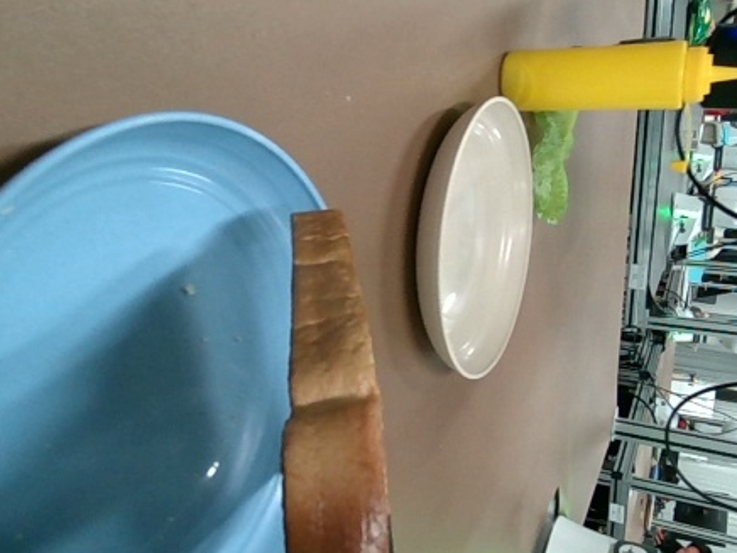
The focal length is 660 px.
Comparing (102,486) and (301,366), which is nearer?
(301,366)

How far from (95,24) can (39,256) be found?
0.073 metres

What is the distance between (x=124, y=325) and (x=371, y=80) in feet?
0.649

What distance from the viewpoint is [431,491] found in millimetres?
492

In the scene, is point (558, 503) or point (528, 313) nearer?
point (528, 313)

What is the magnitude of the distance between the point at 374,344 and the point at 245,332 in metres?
0.128

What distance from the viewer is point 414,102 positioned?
397mm

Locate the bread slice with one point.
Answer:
[333,445]

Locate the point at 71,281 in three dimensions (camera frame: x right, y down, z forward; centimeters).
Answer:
(-8.6, 0.2, 19.3)

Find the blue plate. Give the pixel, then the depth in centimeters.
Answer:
(43, 393), 18.7 centimeters

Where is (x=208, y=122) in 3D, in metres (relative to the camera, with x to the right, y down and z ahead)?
(-0.053, -0.051, 0.220)

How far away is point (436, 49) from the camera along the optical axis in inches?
16.52

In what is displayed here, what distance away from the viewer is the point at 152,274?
0.726 feet

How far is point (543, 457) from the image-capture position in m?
0.850

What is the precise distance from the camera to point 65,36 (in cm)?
19.2

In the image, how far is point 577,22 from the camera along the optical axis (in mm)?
757

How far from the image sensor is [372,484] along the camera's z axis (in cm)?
11.8

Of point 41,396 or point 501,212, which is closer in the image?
point 41,396

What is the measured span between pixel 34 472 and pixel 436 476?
0.362 m
